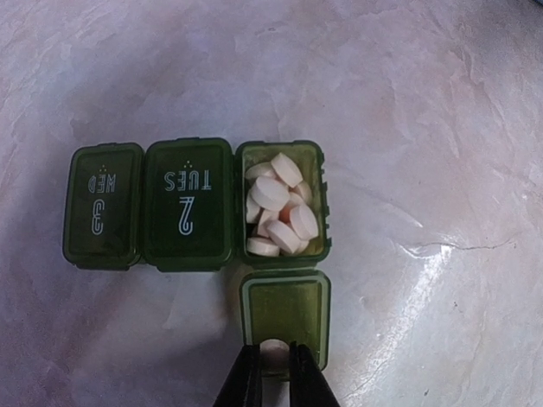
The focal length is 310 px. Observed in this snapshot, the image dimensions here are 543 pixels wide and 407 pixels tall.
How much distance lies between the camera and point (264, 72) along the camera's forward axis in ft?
0.429

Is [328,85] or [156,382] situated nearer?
[156,382]

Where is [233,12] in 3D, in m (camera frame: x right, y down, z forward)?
(-0.020, -0.102, 0.140)

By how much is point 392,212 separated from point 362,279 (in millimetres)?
30

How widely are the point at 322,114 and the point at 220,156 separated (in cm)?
5.5

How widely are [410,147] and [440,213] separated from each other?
0.032m

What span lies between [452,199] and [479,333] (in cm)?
6.2

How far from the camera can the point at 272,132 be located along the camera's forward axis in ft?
0.404

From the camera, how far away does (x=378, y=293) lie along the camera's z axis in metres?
0.109

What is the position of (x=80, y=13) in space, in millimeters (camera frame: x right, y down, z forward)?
(-121, -121, 141)

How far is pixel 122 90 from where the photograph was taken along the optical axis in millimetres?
126

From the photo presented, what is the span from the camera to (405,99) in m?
0.131

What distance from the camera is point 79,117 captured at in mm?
122

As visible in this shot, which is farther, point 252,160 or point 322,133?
point 322,133

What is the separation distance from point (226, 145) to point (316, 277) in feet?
0.164

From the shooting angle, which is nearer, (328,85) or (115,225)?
(115,225)

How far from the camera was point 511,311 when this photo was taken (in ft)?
0.352

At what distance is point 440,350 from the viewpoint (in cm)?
10.3

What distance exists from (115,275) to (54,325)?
40 millimetres

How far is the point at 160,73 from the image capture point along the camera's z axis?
12.9 centimetres

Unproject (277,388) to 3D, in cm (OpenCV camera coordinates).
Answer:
(0.2, 6.8, 9.9)
